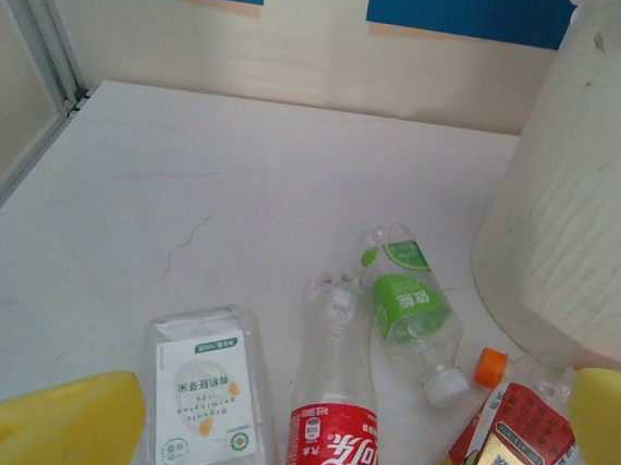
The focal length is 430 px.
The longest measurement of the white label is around 0.084 meters.
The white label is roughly 0.060 meters across.
